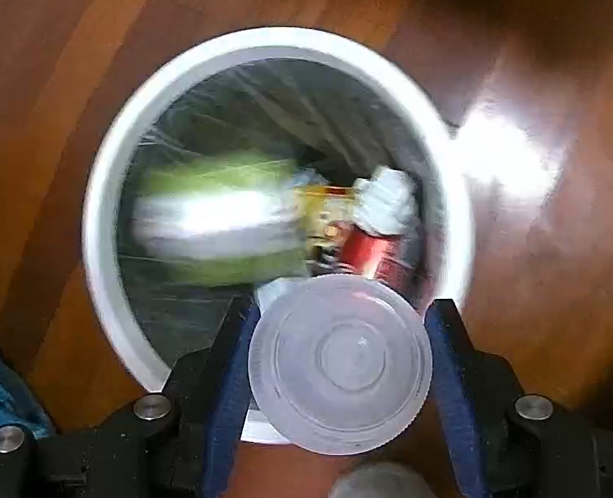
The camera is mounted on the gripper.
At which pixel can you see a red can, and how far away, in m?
column 370, row 252, 0.37 m
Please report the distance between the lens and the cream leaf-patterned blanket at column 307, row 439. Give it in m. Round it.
no cream leaf-patterned blanket in view
